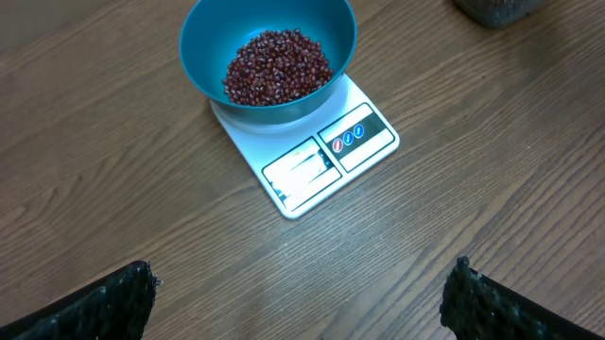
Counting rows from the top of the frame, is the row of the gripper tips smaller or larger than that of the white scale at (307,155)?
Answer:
larger
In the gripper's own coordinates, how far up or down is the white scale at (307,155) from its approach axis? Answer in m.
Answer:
0.058 m down
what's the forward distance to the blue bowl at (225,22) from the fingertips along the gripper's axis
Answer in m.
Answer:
around 0.300 m
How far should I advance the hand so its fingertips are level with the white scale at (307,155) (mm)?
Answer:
around 231 mm
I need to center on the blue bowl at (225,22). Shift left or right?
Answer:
left
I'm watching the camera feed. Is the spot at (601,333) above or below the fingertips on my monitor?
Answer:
below
